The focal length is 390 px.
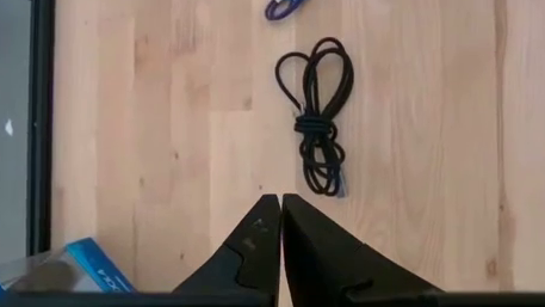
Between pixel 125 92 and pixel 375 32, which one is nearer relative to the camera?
pixel 375 32

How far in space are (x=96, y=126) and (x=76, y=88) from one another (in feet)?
0.176

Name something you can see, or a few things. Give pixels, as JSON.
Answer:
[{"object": "bundled black cable", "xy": [317, 111]}]

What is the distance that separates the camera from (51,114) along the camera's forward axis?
1.477ft

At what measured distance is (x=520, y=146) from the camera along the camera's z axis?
1.201 feet

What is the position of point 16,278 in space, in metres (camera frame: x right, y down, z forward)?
(-0.227, 0.111, 0.324)

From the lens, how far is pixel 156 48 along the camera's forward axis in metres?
0.433

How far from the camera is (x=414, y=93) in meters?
0.384

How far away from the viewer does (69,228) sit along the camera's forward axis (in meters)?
0.440

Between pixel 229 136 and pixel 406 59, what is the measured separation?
19.3 cm

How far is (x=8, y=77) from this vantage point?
147.2 centimetres

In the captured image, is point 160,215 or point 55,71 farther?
point 55,71

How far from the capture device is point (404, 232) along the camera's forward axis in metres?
0.379

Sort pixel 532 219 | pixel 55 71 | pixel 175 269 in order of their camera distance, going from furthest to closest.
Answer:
1. pixel 55 71
2. pixel 175 269
3. pixel 532 219

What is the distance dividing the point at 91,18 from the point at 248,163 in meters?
0.263

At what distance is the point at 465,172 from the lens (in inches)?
14.67

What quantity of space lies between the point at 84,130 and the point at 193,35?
0.173m

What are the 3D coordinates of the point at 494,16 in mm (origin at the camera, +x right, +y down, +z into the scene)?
(207, -129, 375)
